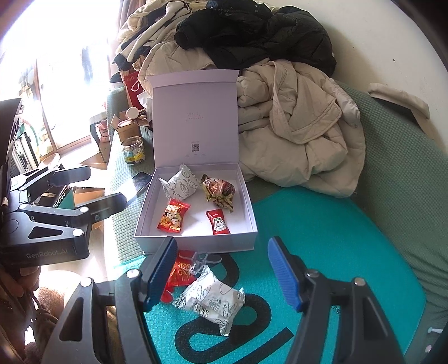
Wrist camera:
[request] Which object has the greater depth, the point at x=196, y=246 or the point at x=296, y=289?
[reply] The point at x=196, y=246.
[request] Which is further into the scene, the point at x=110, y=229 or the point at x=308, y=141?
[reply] The point at x=308, y=141.
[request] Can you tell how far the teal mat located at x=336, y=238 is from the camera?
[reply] ~34.3 cm.
